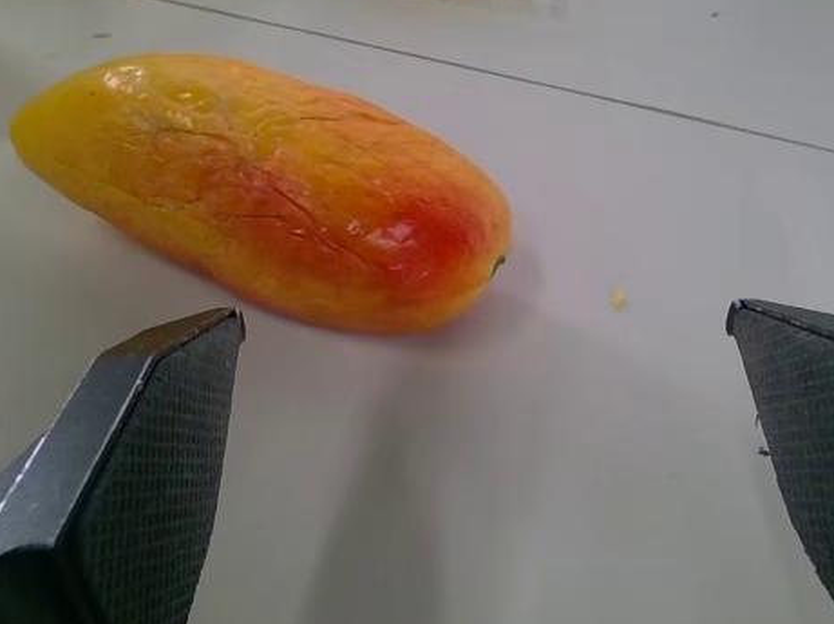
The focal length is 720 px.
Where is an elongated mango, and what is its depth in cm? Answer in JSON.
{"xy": [279, 185], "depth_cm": 14.1}
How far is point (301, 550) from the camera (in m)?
0.121
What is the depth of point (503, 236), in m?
0.155
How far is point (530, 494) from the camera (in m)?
0.134
